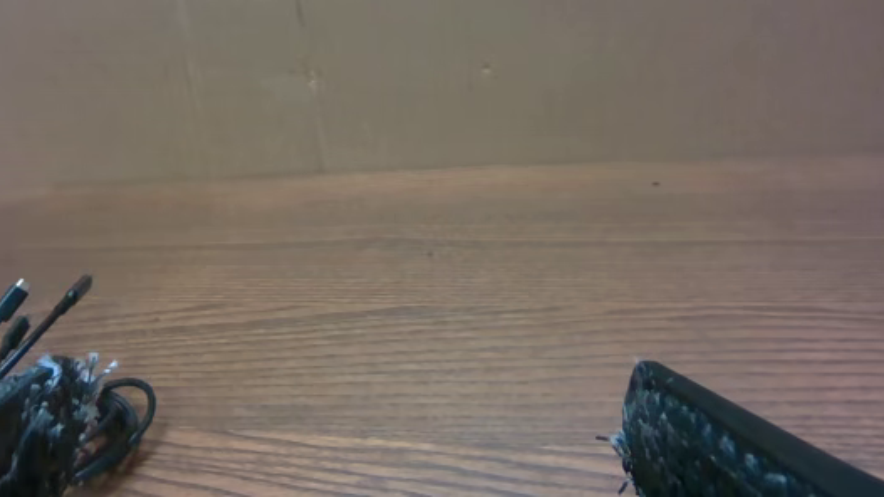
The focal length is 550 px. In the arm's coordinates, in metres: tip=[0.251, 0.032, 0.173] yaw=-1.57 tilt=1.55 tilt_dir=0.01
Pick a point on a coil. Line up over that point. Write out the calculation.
Coil: pixel (108, 405)
Spot straight below the gripper: below the image
Gap right in the image ≈ -0.177 m
Gap up in the image ≈ 0.166 m
Image right, in the arm's axes = (cos(yaw), sin(yaw)) = (cos(-1.57), sin(-1.57)) = (0.001, -1.000)
Image up, in the arm's axes = (-sin(yaw), cos(yaw)) = (1.000, 0.001)
Move = gap right × image right + gap up × image up = -0.177 × (0.001, -1.000) + 0.166 × (1.000, 0.001) = (0.166, 0.177) m
New position = tip + move = (0.251, 0.032) + (0.166, 0.177) = (0.417, 0.209) m
Distance to move = √(0.166² + 0.177²) = 0.243 m
Lined up to begin with (within 0.02 m)? 0.243 ≥ 0.02, so no
